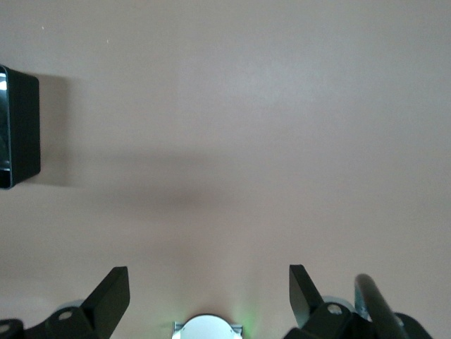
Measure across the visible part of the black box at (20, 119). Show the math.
Actual size ~ 22.0 cm
Endpoints: (20, 73), (20, 181)
Apparent size = 181 - 73 = 108 px
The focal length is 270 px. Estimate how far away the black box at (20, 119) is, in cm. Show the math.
Depth = focal length * actual size / apparent size = 270 * 22.0 / 108 = 55.0 cm
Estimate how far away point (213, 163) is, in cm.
64.1
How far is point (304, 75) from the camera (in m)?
0.60
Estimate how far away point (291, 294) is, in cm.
14.4
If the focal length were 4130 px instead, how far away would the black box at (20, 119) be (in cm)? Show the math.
Depth = focal length * actual size / apparent size = 4130 * 22.0 / 108 = 841.3 cm
